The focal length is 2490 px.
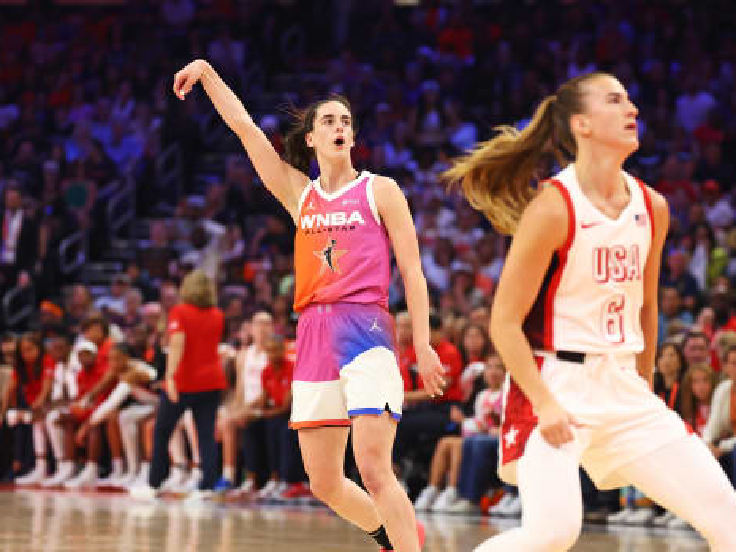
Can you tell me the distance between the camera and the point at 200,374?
2208 cm

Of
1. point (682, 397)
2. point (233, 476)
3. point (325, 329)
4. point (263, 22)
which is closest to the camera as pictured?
point (325, 329)

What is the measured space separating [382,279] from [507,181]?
9.00 ft

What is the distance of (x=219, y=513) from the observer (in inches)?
783

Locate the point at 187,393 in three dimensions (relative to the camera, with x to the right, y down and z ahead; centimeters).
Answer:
(-161, 104, 2215)

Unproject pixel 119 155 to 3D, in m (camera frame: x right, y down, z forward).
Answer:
(-3.64, -1.76, 36.36)

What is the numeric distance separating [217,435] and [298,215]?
13670mm

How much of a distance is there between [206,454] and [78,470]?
191 inches

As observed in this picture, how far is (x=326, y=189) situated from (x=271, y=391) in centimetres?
1238

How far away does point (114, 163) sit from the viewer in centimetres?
3604

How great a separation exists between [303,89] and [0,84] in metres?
5.86

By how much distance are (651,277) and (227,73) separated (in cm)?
2929

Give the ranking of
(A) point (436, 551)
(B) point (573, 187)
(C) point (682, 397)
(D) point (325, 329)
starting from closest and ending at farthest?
1. (B) point (573, 187)
2. (D) point (325, 329)
3. (A) point (436, 551)
4. (C) point (682, 397)

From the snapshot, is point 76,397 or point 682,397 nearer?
point 682,397

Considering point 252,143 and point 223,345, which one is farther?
point 223,345

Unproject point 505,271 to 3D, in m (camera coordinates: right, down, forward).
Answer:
(0.42, -0.01, 7.65)

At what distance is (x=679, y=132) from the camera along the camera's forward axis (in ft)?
98.2

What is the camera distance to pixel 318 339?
10.9 meters

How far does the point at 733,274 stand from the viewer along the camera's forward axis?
24.6 m

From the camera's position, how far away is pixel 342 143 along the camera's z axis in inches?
438

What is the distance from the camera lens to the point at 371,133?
33.3 meters

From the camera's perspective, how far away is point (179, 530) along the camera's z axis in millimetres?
16819

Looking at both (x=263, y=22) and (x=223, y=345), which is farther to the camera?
(x=263, y=22)
